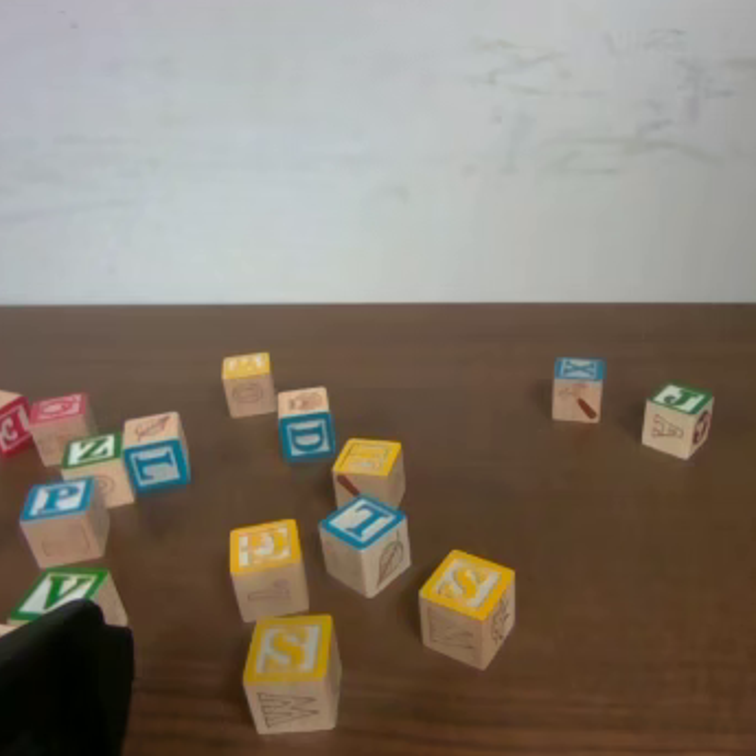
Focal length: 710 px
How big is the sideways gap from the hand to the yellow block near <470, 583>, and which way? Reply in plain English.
0.3 cm to the right to line up with the yellow block near <470, 583>.
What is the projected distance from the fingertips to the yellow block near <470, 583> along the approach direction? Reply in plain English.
Around 16.2 cm forward.
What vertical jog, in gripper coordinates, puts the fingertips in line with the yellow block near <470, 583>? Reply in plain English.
For the arm to point straight at the yellow block near <470, 583>, its up/down shift in gripper coordinates is 12.6 cm down.
